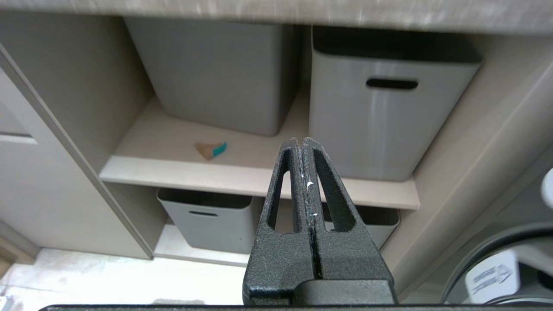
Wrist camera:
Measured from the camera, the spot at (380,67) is 40.7 centimetres away.
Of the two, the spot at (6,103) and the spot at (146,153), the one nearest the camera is the spot at (6,103).
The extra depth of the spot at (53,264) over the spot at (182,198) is 13.7 centimetres.
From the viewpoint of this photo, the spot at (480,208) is 47.3 centimetres away.
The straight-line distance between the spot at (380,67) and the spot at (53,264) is 116.1 centimetres.
